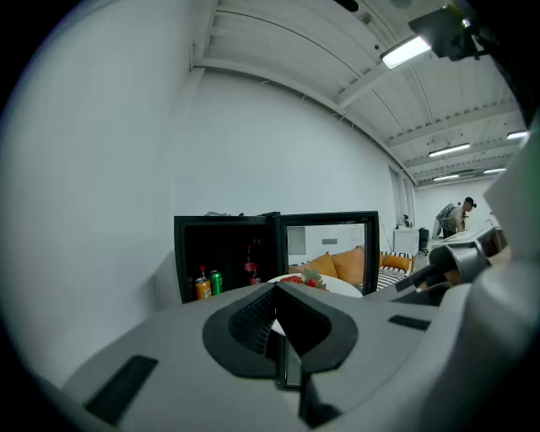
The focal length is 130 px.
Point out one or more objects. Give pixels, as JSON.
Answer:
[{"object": "plate", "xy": [345, 288]}]

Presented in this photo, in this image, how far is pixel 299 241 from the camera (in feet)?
1.545

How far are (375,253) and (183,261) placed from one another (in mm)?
650

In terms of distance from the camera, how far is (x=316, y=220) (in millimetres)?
428

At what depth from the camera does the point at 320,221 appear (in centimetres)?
42.7

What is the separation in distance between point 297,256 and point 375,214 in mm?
319

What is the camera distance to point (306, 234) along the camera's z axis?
1.522 ft

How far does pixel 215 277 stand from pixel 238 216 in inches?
13.45

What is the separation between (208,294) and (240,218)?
1.188ft

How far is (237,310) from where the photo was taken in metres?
0.061

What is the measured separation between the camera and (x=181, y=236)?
1.230ft

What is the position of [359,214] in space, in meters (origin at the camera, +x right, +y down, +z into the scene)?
(0.295, -0.008, 0.377)

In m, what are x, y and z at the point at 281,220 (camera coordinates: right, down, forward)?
(0.036, 0.013, 0.463)

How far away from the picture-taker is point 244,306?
0.215 ft

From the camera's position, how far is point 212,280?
547 mm
